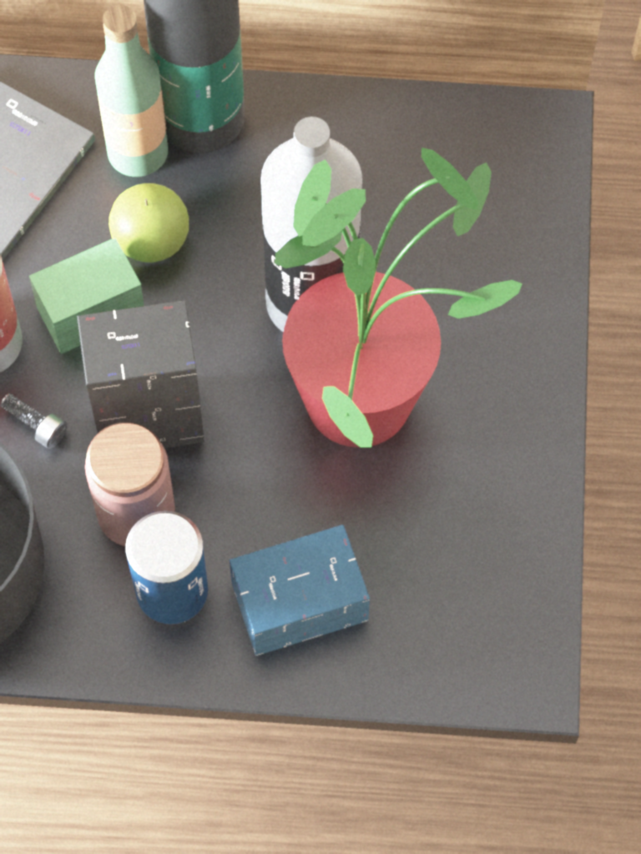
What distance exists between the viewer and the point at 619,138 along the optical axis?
117.34 inches

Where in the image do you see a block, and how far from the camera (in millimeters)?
[84, 290], 2041 millimeters

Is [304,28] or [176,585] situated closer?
[176,585]

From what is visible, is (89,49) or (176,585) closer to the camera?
(176,585)

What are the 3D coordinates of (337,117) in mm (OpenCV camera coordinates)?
(17, -312, 2196)

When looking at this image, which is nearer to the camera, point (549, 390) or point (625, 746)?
point (549, 390)

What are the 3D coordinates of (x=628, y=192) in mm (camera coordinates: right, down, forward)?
(416, -318, 2947)

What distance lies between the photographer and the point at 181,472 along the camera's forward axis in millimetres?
2041

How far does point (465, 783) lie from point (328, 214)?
1.09 metres

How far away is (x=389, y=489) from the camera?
2.04 m

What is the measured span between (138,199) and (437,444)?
1.210ft

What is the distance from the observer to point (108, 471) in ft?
6.21

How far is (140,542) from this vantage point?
1.88 metres

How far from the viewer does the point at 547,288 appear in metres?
2.12

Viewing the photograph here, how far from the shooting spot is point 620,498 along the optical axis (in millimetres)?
2769

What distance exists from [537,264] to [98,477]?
1.678ft

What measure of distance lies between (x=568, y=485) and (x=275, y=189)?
1.335ft

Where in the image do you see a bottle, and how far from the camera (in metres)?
(130, 97), 2.037 metres

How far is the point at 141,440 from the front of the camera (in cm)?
190.5
